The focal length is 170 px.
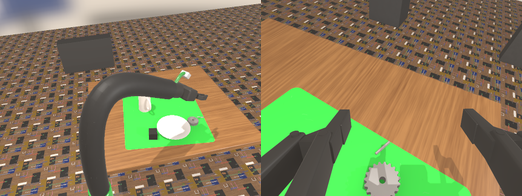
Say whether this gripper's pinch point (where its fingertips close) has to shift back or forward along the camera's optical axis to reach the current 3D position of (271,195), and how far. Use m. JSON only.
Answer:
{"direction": "back", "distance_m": 0.052}

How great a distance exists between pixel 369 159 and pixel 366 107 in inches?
4.34

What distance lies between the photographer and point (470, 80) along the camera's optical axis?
1.811 meters

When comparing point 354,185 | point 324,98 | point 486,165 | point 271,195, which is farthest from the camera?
point 324,98

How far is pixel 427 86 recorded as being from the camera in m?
0.423

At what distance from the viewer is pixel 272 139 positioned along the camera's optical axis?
0.302m

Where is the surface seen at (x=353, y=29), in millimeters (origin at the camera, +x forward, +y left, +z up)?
(2182, 479, 854)

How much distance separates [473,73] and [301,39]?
1813mm

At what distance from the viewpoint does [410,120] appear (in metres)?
0.357

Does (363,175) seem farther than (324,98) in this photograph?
No

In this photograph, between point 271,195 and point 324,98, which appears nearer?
point 271,195

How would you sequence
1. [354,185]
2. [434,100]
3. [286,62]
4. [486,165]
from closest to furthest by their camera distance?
[354,185], [486,165], [434,100], [286,62]

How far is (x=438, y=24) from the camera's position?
2499mm

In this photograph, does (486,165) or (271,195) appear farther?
(486,165)

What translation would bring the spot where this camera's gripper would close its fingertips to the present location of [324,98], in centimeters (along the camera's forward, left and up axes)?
(24.3, 15.4, 1.4)

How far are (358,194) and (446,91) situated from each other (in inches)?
11.42

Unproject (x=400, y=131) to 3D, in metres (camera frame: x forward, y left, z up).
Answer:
(0.339, -0.017, -0.066)

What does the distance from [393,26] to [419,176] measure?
7.590ft

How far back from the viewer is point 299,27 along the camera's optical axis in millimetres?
2093

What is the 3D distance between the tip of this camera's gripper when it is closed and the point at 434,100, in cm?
28.6

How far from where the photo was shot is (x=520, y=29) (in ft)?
5.961

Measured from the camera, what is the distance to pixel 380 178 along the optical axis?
27.6 centimetres

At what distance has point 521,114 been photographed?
159.2 centimetres

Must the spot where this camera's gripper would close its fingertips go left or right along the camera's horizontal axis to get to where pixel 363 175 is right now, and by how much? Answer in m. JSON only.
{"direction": "left", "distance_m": 0.056}

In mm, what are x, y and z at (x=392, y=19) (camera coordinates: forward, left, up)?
(2264, -13, 1024)

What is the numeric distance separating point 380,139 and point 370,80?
15.4 centimetres

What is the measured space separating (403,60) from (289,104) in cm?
164.7
